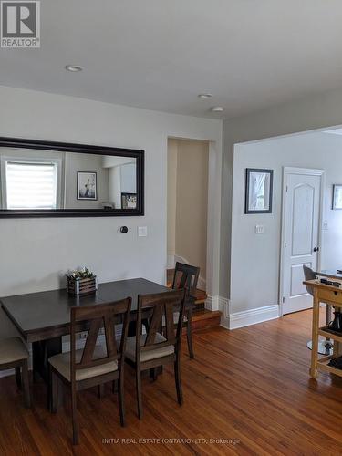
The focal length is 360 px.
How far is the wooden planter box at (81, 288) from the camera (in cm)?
337.5
